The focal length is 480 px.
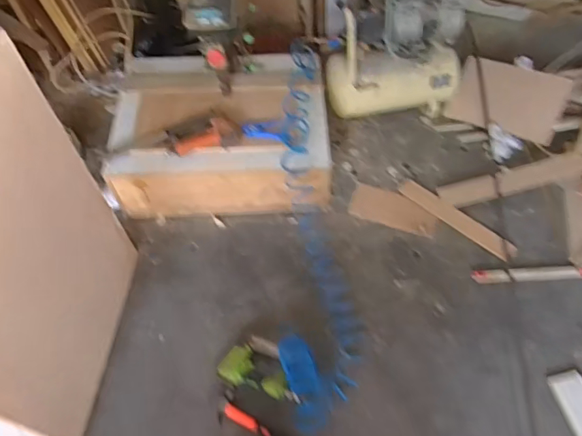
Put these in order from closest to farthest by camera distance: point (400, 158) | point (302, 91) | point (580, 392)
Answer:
point (580, 392)
point (302, 91)
point (400, 158)

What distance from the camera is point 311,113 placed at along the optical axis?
154.5cm

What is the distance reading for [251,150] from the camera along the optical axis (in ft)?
4.981

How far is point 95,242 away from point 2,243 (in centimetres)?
33.5

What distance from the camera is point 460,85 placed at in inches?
74.24

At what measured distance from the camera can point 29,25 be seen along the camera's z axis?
6.018ft

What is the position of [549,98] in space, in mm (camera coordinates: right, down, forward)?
(945, -439, 1717)

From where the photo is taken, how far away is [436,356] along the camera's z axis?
53.94 inches

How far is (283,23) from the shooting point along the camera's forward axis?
7.000 feet

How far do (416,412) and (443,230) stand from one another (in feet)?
1.969

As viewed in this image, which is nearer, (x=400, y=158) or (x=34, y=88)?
(x=34, y=88)

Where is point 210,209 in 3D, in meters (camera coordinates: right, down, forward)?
(-0.262, -0.029, 1.614)

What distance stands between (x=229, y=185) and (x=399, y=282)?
61.9 centimetres

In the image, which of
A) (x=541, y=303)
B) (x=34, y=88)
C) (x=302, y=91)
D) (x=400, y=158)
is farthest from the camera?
(x=400, y=158)

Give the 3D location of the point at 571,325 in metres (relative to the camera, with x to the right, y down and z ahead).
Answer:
(0.834, 0.320, 1.381)

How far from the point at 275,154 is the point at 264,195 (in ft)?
0.466

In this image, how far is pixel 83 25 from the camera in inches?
74.72

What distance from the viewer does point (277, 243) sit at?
5.293 feet

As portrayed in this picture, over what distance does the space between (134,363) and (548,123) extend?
1616mm

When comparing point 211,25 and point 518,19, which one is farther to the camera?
point 518,19

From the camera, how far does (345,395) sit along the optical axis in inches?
50.46

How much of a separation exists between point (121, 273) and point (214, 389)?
1.487 feet

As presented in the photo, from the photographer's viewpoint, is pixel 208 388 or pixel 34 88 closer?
pixel 34 88
